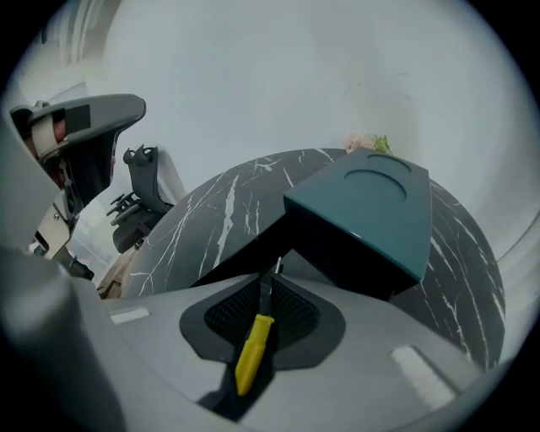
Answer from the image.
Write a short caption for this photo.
Gripper view over a dark, white-veined table
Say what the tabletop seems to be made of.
It looks like dark marble or a marble-patterned surface with white veins.
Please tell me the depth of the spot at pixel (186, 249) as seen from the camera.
I'd say 0.189 m.
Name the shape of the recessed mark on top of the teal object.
Round, like a circle
